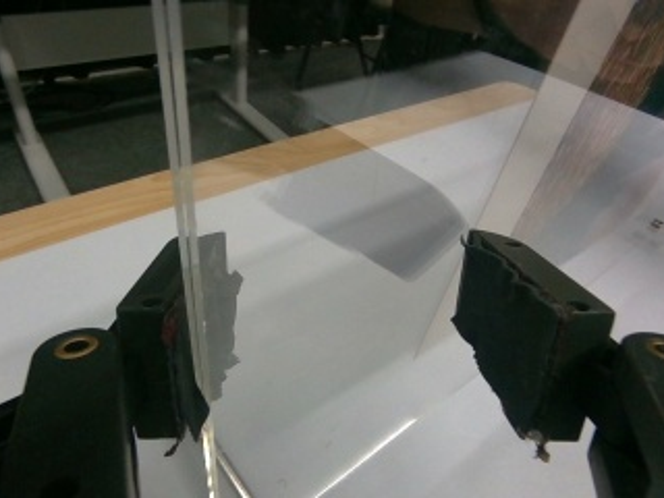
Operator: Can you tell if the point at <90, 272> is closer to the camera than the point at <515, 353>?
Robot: Nope
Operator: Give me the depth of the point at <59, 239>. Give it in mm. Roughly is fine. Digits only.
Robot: 260
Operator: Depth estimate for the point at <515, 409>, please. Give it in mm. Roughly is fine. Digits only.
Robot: 85
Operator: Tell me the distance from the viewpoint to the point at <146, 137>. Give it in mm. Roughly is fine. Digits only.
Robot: 1520
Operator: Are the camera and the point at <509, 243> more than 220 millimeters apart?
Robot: Nope
